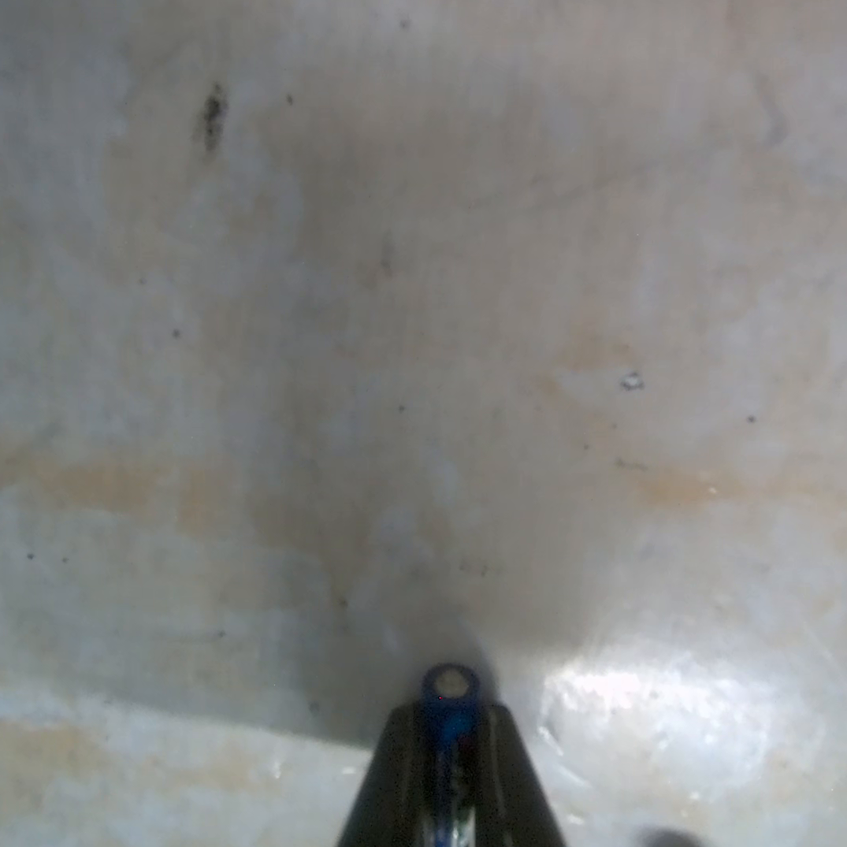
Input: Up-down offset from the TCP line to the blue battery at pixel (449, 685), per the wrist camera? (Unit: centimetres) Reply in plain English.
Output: The vertical component of the blue battery at pixel (449, 685)'s offset from the gripper axis, in the wrist image, is 0.9 centimeters up.
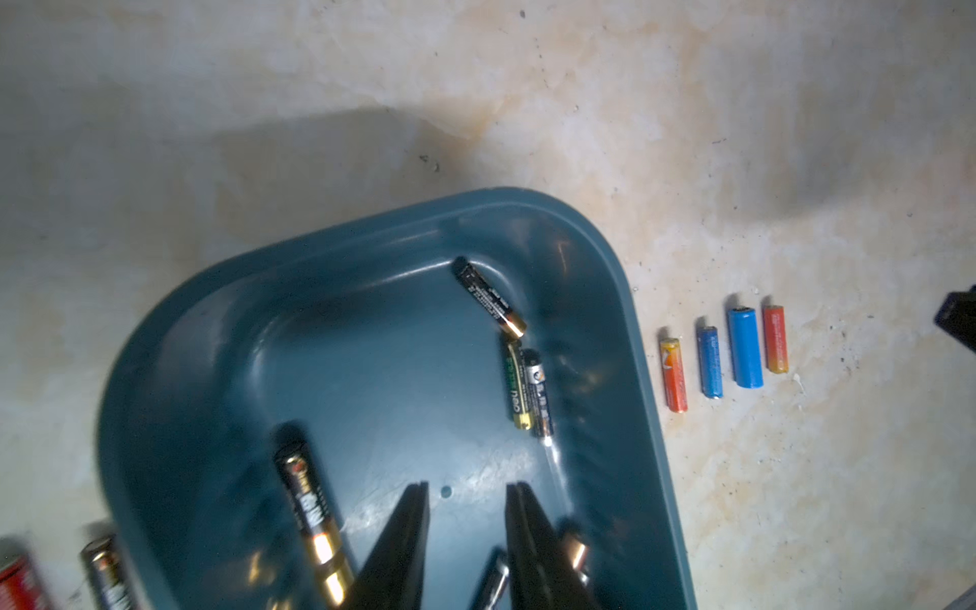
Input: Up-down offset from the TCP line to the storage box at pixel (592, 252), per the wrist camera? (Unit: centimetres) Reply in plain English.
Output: The vertical component of the storage box's offset from the gripper axis, in the wrist image, is 5.2 centimeters up.
